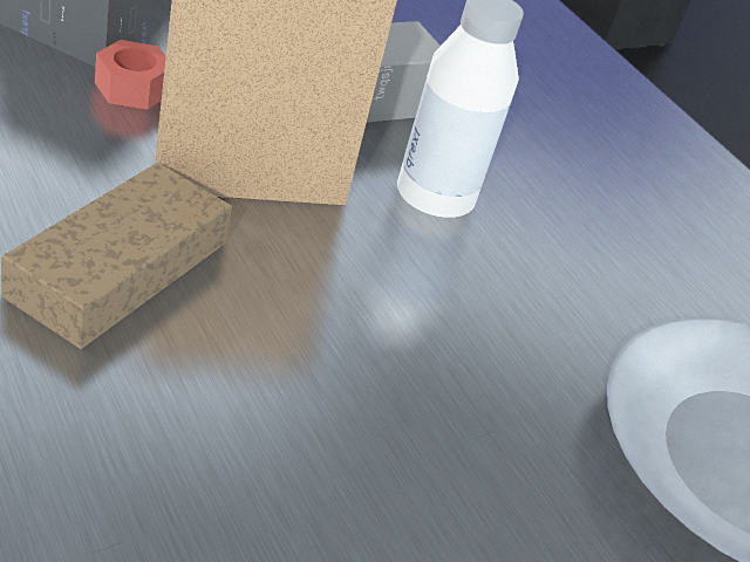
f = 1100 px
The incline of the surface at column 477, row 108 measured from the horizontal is 89 deg.
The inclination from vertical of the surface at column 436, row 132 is 0 deg.
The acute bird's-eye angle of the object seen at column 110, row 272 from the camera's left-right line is 58 deg.
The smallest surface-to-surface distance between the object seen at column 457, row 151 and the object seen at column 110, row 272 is 0.116 m.
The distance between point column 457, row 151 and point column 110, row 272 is 0.203 m.
